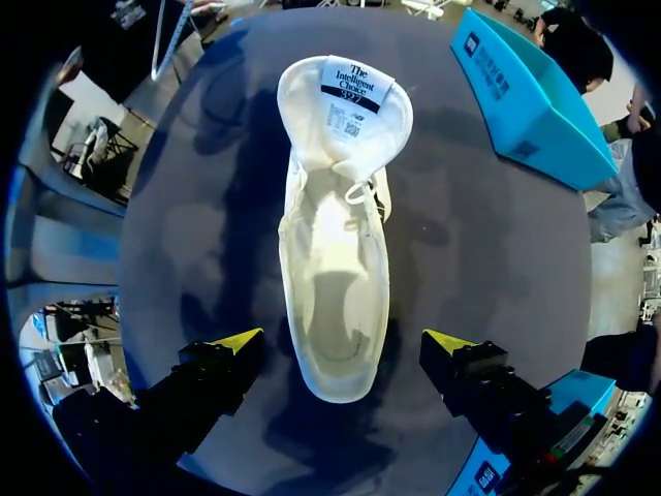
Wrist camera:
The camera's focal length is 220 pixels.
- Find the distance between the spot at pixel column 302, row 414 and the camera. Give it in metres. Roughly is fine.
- 0.22 metres from the camera.
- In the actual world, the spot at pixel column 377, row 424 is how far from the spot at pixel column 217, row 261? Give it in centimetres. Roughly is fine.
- My estimate is 29 centimetres.
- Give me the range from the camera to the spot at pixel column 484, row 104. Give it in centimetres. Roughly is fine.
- Depth: 25 centimetres.
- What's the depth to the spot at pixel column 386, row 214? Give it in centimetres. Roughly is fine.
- It's roughly 23 centimetres from the lens.
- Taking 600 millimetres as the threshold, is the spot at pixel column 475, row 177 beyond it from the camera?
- no
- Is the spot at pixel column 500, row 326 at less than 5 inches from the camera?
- no
